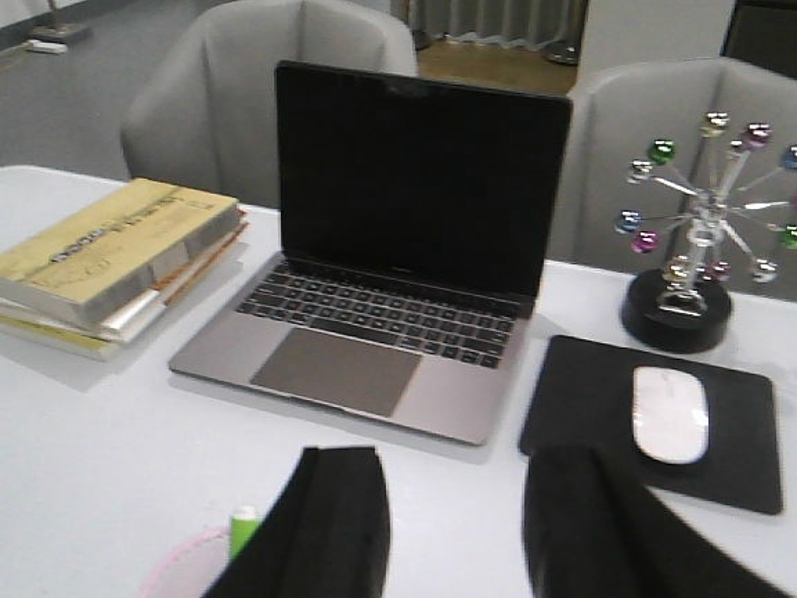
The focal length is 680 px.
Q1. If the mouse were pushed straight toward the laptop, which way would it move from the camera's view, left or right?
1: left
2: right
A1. 1

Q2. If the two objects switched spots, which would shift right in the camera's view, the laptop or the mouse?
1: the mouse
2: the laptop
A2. 2

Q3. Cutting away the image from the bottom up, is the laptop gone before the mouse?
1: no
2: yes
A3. 1

